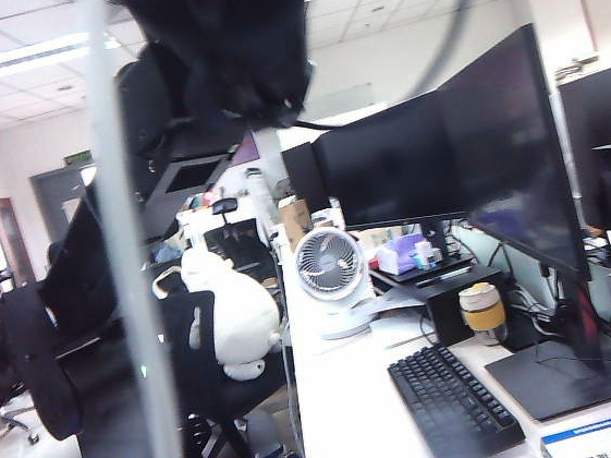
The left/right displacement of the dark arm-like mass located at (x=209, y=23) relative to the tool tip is 3.4 cm left.
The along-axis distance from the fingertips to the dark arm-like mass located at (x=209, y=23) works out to 9.2 cm.
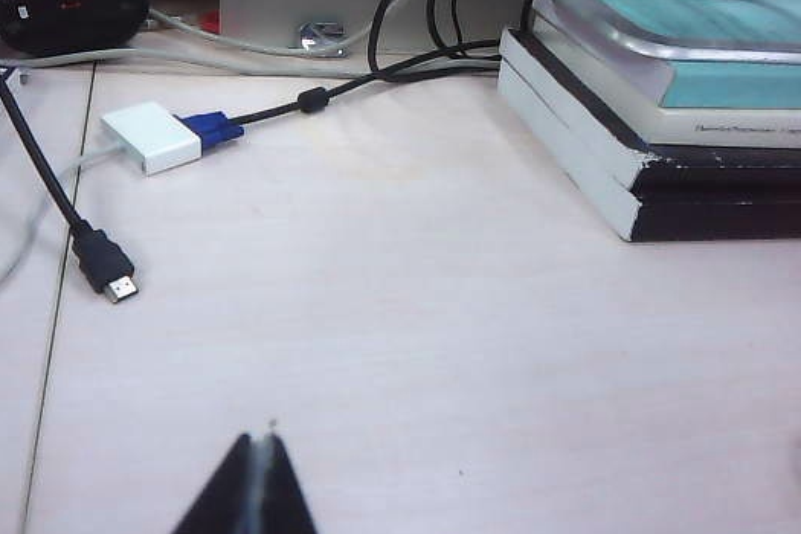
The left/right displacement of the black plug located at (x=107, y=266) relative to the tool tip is 9.8 cm left.
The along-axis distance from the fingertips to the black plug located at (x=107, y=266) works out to 20.8 cm.
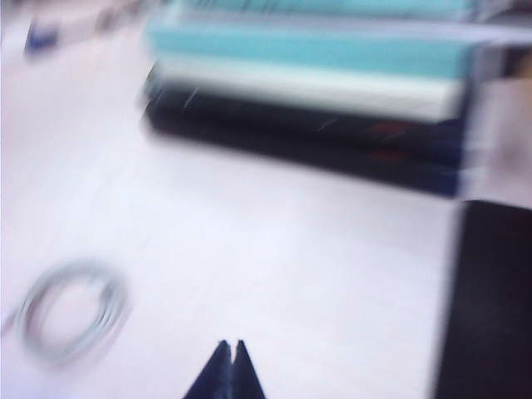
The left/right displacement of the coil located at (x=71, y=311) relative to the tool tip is 15.2 cm left.
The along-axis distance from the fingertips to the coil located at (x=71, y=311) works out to 14.5 cm.
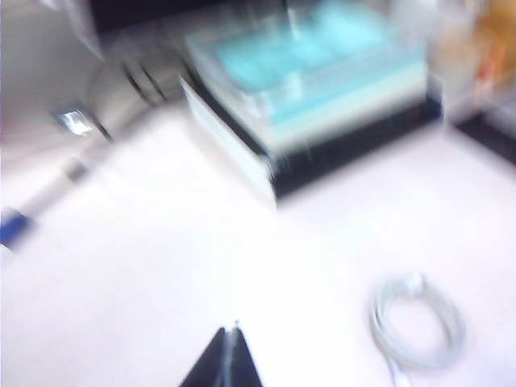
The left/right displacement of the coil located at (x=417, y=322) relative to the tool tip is 14.2 cm right.
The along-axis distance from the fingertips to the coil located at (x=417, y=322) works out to 16.6 cm.
